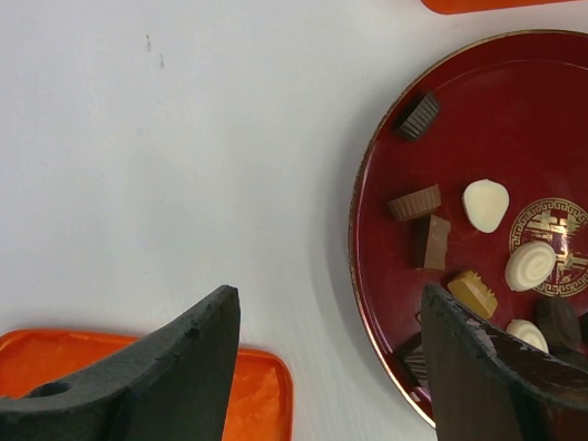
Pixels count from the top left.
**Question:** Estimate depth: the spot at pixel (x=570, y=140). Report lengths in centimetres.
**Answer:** 33.6 centimetres

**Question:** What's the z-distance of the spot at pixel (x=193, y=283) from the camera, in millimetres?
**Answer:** 314 millimetres

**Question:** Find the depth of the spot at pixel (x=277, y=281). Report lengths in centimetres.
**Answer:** 31.6 centimetres

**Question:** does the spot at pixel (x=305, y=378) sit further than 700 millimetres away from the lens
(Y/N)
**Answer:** N

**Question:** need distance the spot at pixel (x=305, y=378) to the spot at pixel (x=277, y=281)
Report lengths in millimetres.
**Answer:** 64 millimetres

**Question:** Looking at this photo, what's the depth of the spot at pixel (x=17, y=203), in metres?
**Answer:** 0.319 metres

